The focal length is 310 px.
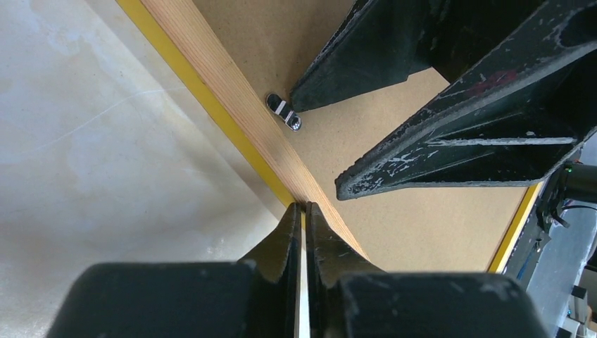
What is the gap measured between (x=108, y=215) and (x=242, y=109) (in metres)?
0.06

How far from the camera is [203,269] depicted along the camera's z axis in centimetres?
3.3

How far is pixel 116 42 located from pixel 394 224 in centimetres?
19.9

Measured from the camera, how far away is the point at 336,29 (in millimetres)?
160

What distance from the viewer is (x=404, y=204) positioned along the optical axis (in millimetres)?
230

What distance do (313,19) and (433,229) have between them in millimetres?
202

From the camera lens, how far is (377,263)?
0.720 ft

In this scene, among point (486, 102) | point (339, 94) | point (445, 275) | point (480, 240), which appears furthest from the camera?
point (480, 240)

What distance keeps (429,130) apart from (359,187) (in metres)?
0.03

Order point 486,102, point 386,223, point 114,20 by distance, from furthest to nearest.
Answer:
point 386,223
point 114,20
point 486,102

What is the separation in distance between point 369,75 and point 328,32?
0.114 feet

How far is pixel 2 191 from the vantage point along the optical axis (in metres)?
0.09

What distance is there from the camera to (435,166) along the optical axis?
11.5 cm

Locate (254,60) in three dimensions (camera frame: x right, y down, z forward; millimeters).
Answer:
(-22, -48, 134)

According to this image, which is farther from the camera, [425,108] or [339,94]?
[339,94]

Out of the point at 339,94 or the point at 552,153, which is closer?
the point at 552,153

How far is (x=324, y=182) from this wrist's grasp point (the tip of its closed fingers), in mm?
29

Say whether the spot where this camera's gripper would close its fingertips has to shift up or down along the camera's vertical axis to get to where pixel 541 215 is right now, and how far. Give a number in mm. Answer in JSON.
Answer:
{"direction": "down", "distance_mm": 54}

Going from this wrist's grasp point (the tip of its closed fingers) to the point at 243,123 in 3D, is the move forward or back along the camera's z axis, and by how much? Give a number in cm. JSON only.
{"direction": "back", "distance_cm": 2.7}

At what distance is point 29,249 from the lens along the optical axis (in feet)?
0.33

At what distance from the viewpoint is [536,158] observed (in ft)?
0.37

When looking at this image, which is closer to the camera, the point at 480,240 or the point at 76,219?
the point at 76,219

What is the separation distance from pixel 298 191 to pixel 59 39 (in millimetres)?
104

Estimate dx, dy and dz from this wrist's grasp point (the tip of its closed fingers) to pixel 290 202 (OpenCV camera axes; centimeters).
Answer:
(-0.7, -0.3, 0.3)

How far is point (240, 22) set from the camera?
5.04 inches

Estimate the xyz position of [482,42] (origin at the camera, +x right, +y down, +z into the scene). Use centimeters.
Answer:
(7.4, -5.2, 12.4)

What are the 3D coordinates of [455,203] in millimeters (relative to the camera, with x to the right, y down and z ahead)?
(142, 32, 282)
